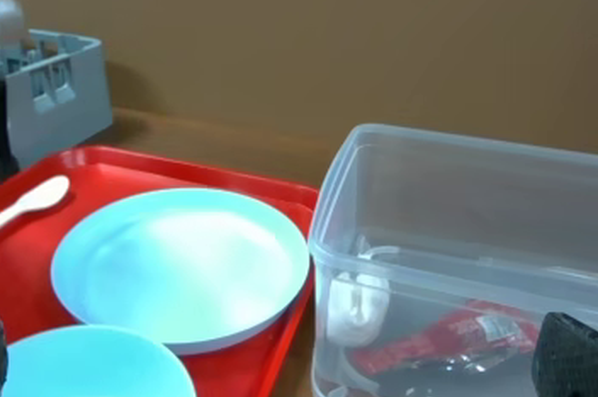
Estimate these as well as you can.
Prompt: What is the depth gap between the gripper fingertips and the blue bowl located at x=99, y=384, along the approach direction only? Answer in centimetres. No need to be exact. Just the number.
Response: 14

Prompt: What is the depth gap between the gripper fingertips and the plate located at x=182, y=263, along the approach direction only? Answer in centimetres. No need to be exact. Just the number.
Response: 27

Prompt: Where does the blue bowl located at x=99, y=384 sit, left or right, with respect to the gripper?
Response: left

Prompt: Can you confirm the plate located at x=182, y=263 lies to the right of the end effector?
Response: Nope.

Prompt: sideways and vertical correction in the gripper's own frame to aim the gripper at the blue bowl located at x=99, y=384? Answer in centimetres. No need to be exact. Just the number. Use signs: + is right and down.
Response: (-9, 17)

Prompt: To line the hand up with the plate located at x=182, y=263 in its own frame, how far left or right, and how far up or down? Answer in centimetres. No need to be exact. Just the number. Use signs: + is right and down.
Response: (-7, 19)

